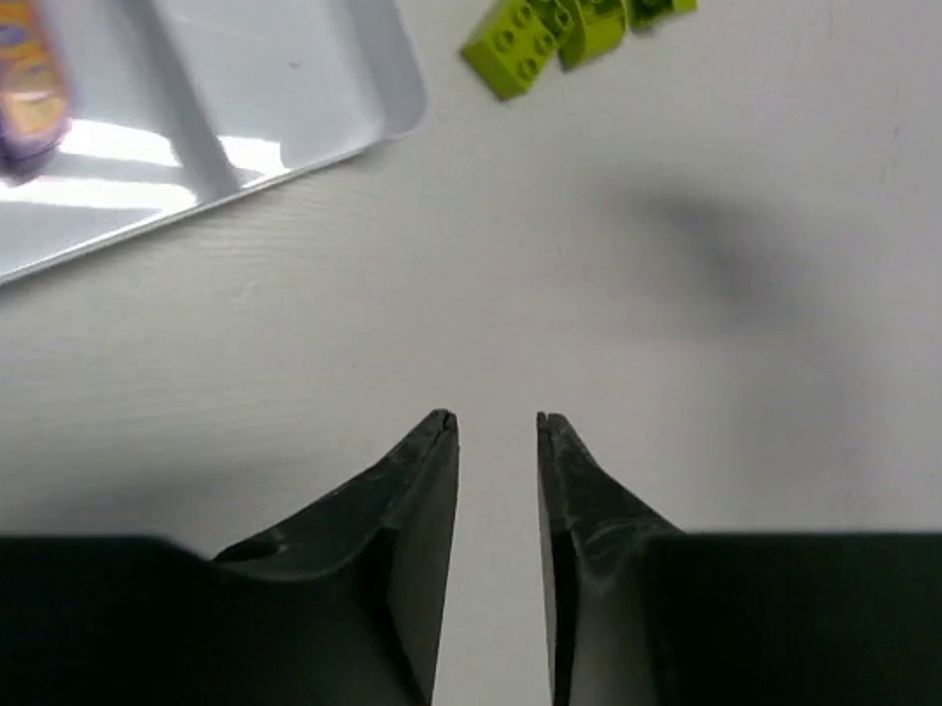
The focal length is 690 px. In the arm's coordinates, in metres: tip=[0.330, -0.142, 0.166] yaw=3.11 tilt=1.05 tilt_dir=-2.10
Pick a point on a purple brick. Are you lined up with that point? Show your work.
Purple brick: at (18, 46)
Where the gripper would land if lowered straight down: (258, 386)
Offset right in the picture: about -0.077 m
Offset up in the picture: about 0.099 m
Picture right, in the arm's axes = (cos(yaw), sin(yaw)) = (cos(3.11), sin(3.11)) = (-1.000, 0.032)
Picture up, in the arm's axes = (-sin(yaw), cos(yaw)) = (-0.032, -1.000)
Move = offset right * picture right + offset up * picture up = -0.077 * (-1.000, 0.032) + 0.099 * (-0.032, -1.000) = (0.074, -0.101) m
Goal = tip + move = (0.330, -0.142) + (0.074, -0.101) = (0.404, -0.243) m
Distance to move = sqrt(0.074^2 + (-0.101)^2) = 0.125 m
Lined up (within 0.02 m)? 0.125 >= 0.02, so no
